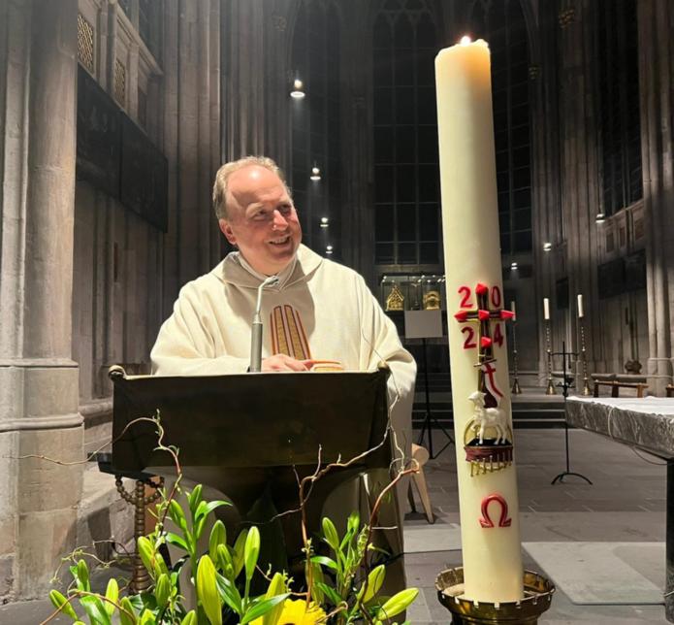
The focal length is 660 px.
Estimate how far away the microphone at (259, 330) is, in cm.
120.2
